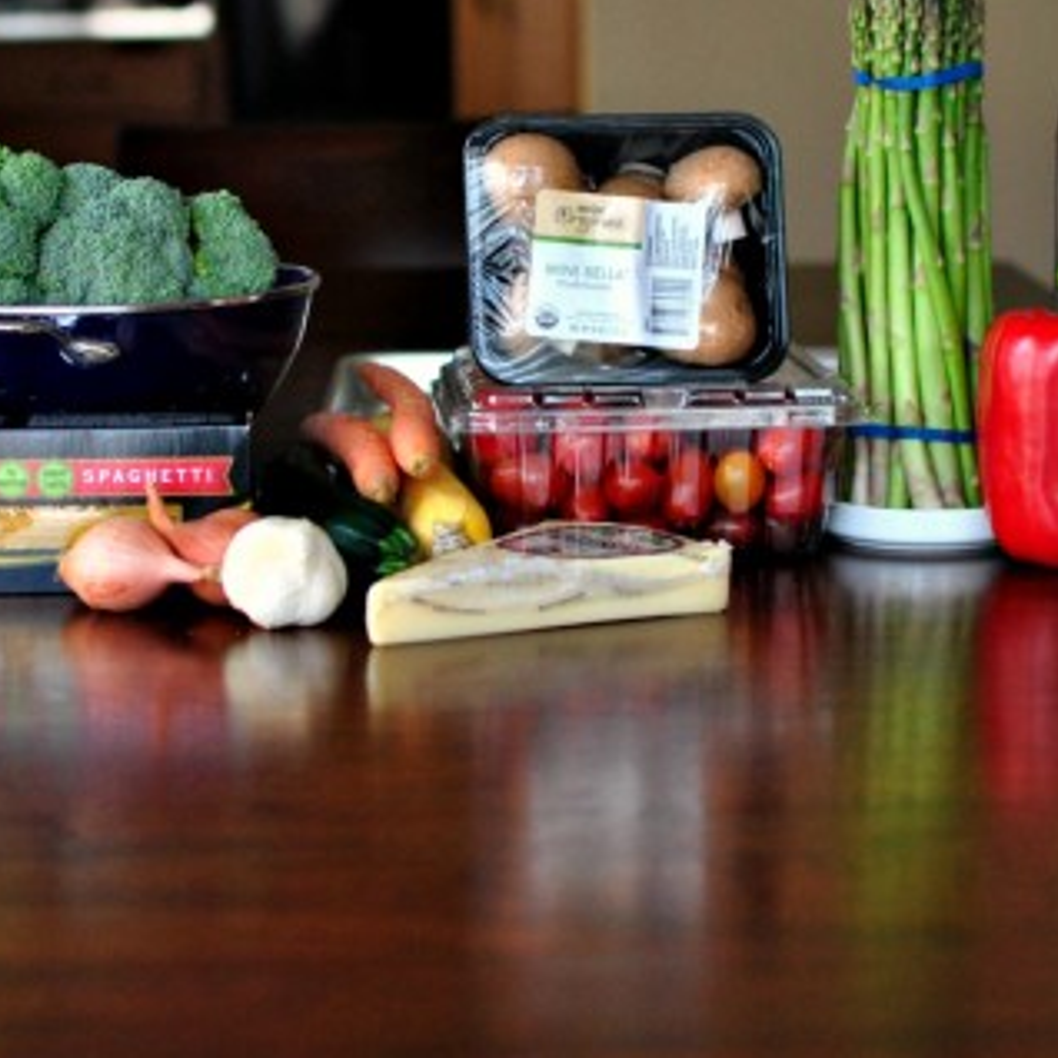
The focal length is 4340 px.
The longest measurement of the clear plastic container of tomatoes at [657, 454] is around 0.16 m.
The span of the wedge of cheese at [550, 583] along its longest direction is 0.15 m.
